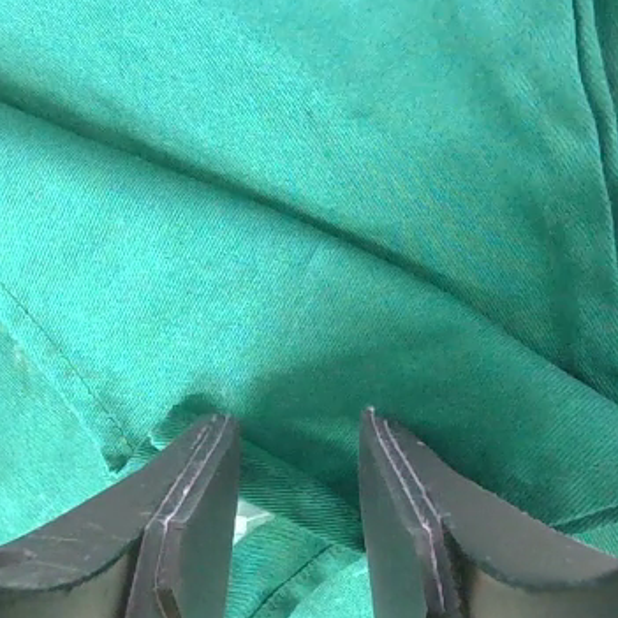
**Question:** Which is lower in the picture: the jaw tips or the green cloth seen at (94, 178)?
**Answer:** The jaw tips are lower in the picture.

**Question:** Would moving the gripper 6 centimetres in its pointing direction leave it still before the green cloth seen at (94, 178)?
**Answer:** no

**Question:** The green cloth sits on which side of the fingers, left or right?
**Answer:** Should be left.

